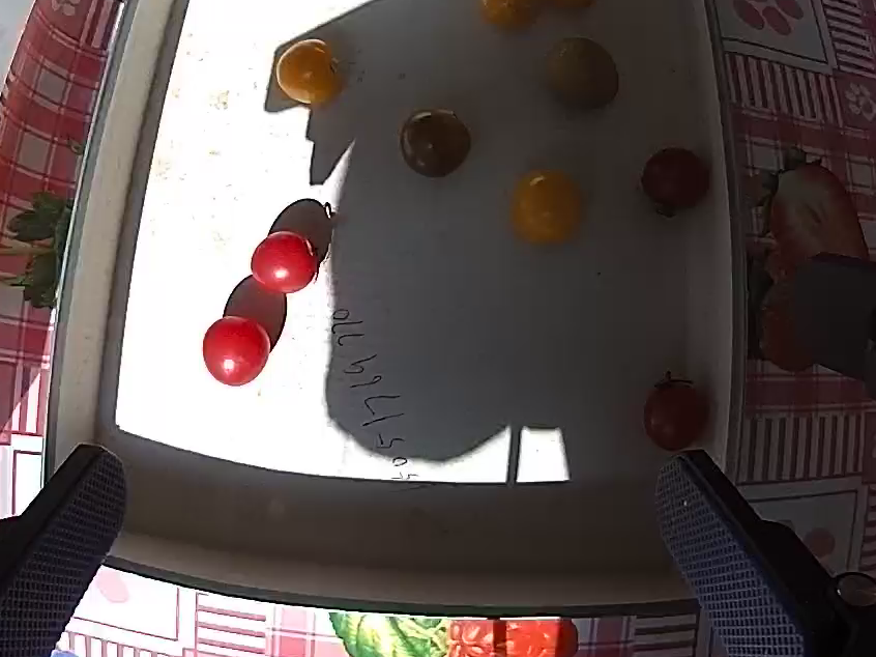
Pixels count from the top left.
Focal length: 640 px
Which way would you flick the red tomato near (234,347), right or left from the camera's view, to shrink its gap to the small orange fruit near (545,211)?
A) right B) left
-> A) right
If the red tomato near (234,347) drifted to the left in the image and the small orange fruit near (545,211) didn't move, would the two get closer horizontally?
A) no B) yes
-> A) no
With a dark bar growing down from the image's top, would the small orange fruit near (545,211) stay uncovered longer than the red tomato near (234,347)?
A) yes B) no
-> B) no
